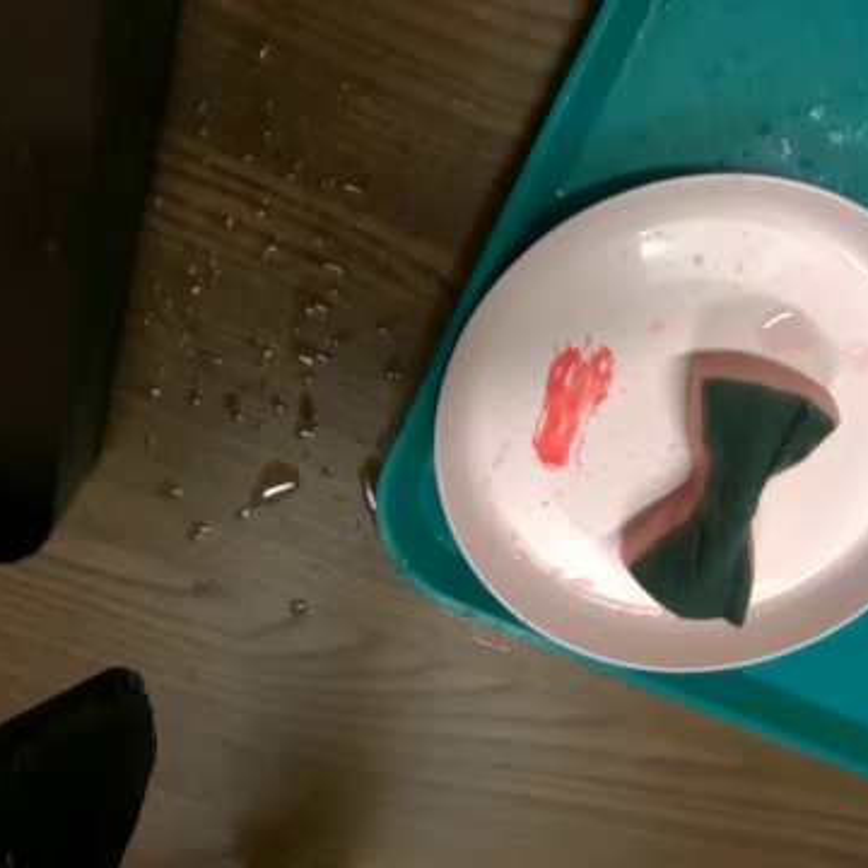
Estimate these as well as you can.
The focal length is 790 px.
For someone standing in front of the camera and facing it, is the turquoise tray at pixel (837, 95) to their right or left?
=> left
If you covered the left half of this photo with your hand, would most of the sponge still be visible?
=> yes
